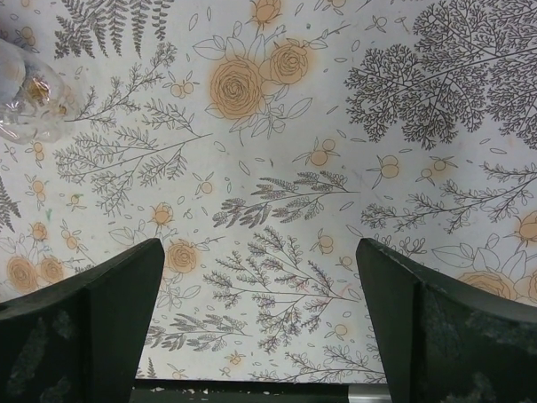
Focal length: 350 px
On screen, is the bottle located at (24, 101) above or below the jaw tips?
Above.

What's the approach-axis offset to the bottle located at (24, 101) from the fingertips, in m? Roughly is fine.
Approx. 0.13 m.

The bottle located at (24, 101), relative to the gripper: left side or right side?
Left.

